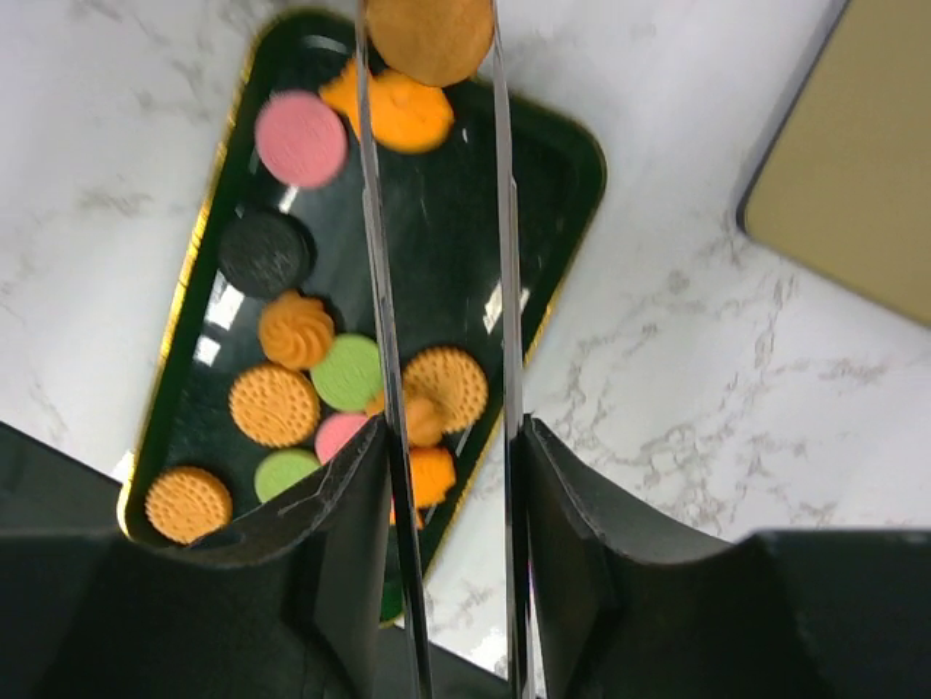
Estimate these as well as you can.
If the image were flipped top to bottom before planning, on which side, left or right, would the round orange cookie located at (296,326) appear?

Left.

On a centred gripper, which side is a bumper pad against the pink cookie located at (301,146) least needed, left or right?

Right.

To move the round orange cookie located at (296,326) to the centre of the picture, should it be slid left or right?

Right.

